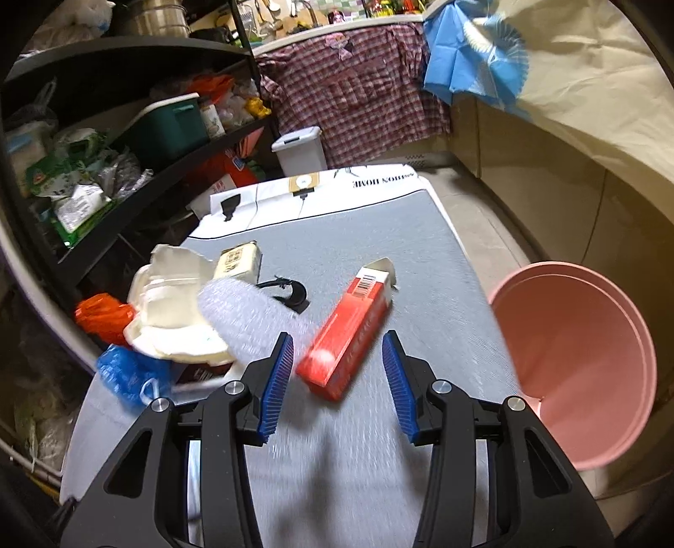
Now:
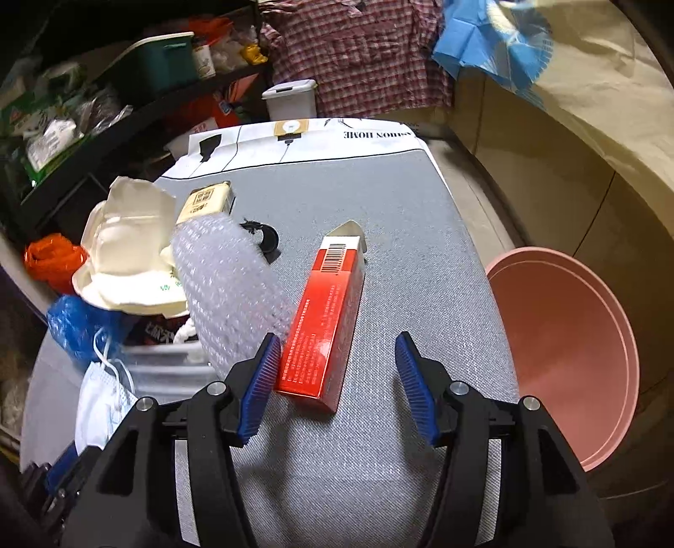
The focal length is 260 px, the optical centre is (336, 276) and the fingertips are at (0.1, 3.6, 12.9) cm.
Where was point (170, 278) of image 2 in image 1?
[212, 331]
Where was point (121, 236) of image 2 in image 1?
[165, 295]
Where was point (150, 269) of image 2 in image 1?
[194, 323]
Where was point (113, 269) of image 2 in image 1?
[160, 324]
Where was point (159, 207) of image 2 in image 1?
[198, 270]
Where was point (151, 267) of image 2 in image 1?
[195, 321]
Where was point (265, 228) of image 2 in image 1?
[294, 284]
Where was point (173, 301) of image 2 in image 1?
[218, 351]
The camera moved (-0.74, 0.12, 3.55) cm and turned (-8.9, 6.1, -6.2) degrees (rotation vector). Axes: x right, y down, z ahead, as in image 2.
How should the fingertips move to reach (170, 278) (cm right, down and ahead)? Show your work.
Match in image 1: (212, 331)
Lens distortion: too large to triangulate
Estimated depth ≈ 19.2 cm
Right of the camera ≈ -14.5 cm
Down from the camera ≈ 0.2 cm
From the fingertips = (right, down, depth) - fingertips = (-14.5, 0.2, 19.2) - (0.1, 3.6, 12.9) = (-14.6, -3.4, 6.3) cm
Between the fingers? no
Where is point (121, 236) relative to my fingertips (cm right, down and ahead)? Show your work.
Match in image 1: (165, 295)
Lens distortion: too large to triangulate
Estimated depth ≈ 15.7 cm
Right of the camera ≈ -17.8 cm
Down from the camera ≈ -3.3 cm
From the fingertips = (right, down, depth) - fingertips = (-17.8, -3.3, 15.7) - (0.1, 3.6, 12.9) = (-17.9, -6.9, 2.8) cm
Between the fingers? no
